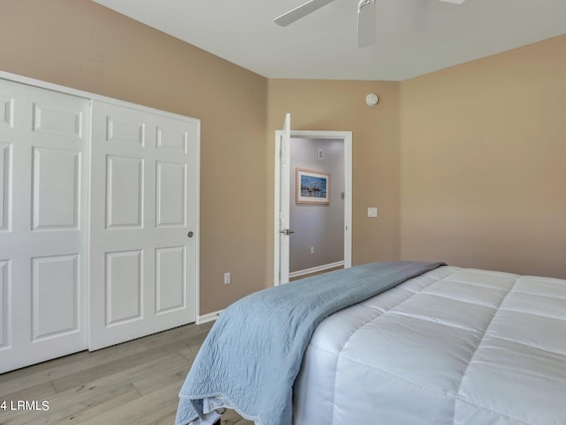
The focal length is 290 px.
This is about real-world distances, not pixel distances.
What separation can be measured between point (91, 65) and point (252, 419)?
2.54 metres

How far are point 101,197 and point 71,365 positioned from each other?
3.87ft

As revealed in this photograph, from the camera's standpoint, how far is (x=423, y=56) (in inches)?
112

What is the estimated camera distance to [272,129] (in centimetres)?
338

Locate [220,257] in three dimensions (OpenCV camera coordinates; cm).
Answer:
(-63, 46, 299)

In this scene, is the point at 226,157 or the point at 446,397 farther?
the point at 226,157

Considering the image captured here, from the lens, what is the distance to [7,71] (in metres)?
1.90

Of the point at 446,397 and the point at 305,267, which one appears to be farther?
the point at 305,267

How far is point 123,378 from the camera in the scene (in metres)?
1.87

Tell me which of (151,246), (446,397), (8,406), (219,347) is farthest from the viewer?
(151,246)

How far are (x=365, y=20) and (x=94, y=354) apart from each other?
2.94 meters

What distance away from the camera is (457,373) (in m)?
0.76

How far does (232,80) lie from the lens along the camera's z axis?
3064mm

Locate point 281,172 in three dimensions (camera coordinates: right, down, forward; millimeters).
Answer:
(-19, -427, 3149)

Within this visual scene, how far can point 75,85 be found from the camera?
2.15 m

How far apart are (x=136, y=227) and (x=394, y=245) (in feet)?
8.78

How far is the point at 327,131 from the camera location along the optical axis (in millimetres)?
3297

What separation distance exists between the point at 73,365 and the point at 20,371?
294mm

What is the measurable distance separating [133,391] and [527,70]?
3.99 meters

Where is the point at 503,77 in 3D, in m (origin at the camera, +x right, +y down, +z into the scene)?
(2.09, -1.28, 2.73)

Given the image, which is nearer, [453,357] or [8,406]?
[453,357]

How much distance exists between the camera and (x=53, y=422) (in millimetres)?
1504

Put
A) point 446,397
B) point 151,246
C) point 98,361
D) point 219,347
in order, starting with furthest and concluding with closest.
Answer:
point 151,246
point 98,361
point 219,347
point 446,397
